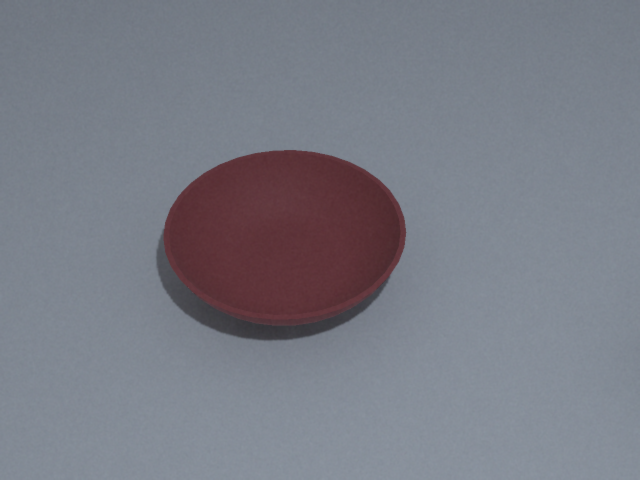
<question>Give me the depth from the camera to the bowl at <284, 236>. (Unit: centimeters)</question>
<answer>~56.2 cm</answer>
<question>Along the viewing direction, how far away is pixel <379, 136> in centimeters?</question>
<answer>~63.2 cm</answer>
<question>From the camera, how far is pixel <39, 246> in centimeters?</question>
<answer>~56.3 cm</answer>
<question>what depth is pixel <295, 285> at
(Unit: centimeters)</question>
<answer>~53.6 cm</answer>
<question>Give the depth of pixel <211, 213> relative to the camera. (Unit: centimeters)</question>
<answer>~55.8 cm</answer>
